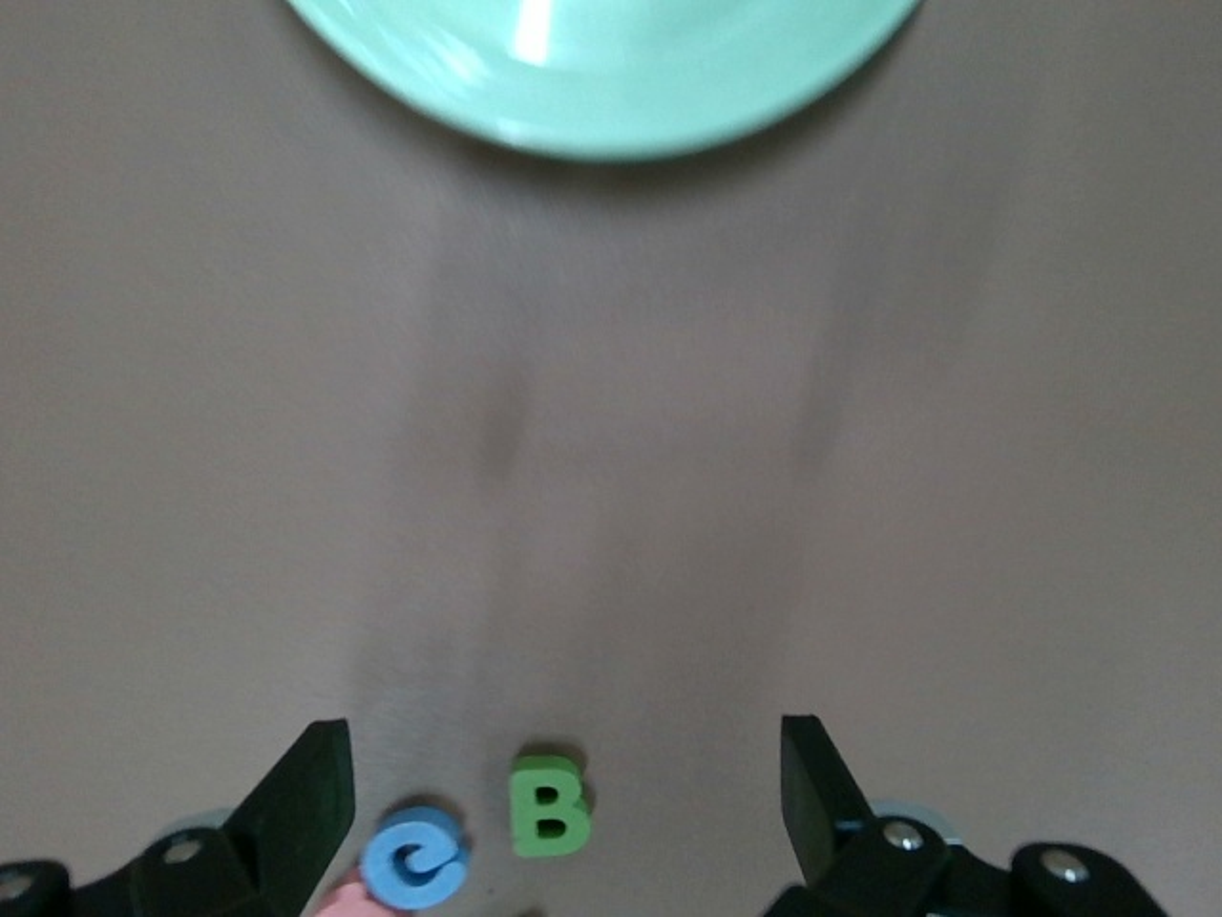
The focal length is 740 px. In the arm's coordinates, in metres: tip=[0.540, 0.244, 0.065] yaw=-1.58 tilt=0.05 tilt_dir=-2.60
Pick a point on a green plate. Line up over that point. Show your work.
Green plate: pixel (558, 77)
Where the gripper would land: (572, 614)
Error right in the picture ≈ 0.000 m
Error up in the picture ≈ 0.156 m
Picture right, in the arm's axes = (cos(yaw), sin(yaw)) = (cos(-1.58), sin(-1.58)) = (-0.009, -1.000)
Picture up, in the arm's axes = (-sin(yaw), cos(yaw)) = (1.000, -0.009)
Move = error right × picture right + error up × picture up = 0.000 × (-0.009, -1.000) + 0.156 × (1.000, -0.009) = (0.156, -0.001) m
Goal = tip + move = (0.540, 0.244) + (0.156, -0.001) = (0.696, 0.243) m
Length of the move = √(0.156² + (-0.001)²) = 0.156 m
Lined up before moving (within 0.02 m)? 0.156 ≥ 0.02, so no
